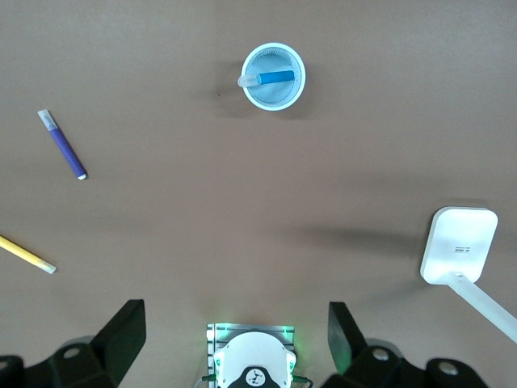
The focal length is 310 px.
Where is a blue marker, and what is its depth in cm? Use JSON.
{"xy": [54, 131], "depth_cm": 54.8}
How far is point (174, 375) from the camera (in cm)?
74.3
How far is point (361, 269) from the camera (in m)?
0.647
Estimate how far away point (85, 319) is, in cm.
69.1
